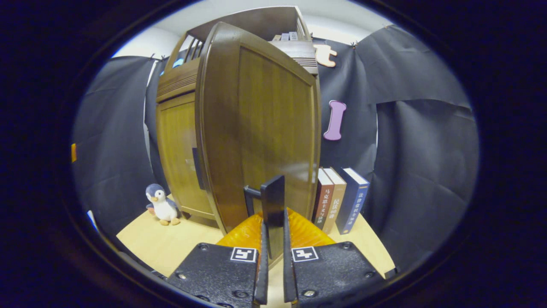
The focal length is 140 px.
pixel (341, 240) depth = 387mm
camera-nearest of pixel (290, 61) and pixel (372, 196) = pixel (290, 61)
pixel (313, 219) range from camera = 435mm
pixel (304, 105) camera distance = 249mm
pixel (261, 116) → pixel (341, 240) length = 553mm
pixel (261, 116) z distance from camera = 152mm
